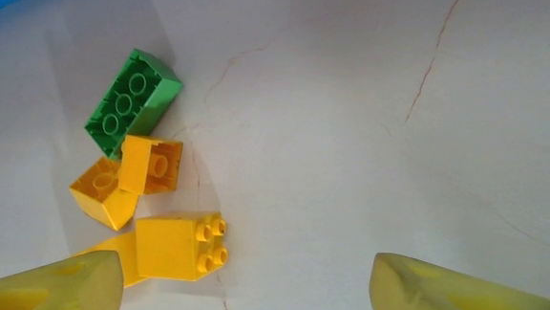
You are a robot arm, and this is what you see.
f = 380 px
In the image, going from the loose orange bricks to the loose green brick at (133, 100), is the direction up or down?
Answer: up
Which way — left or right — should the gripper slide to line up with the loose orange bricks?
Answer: left
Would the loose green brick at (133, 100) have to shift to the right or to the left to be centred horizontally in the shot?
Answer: right
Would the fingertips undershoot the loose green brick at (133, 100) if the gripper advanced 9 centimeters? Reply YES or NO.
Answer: YES
